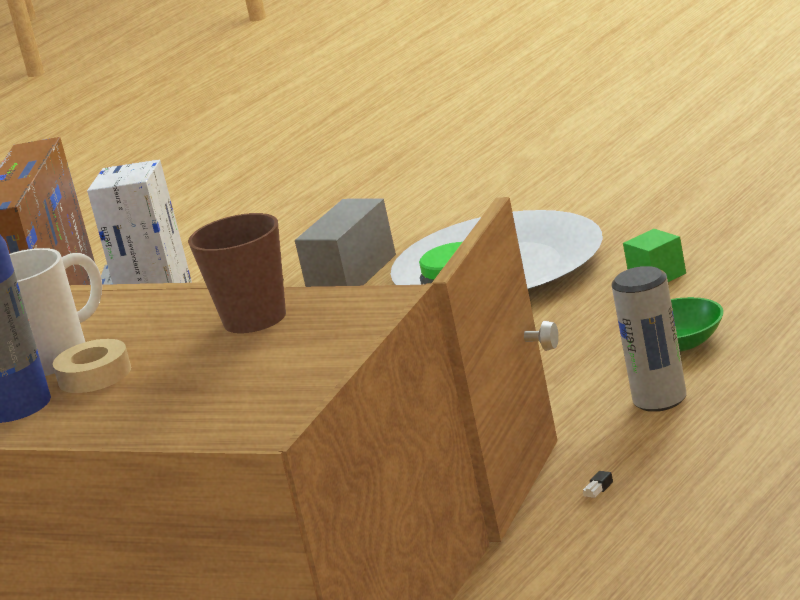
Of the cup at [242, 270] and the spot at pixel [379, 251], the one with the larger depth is the spot at pixel [379, 251].
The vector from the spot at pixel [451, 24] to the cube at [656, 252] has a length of 118cm.
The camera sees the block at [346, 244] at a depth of 261cm.
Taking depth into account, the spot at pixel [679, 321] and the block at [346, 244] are 44cm apart.
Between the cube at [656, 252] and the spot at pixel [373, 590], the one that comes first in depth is the spot at pixel [373, 590].
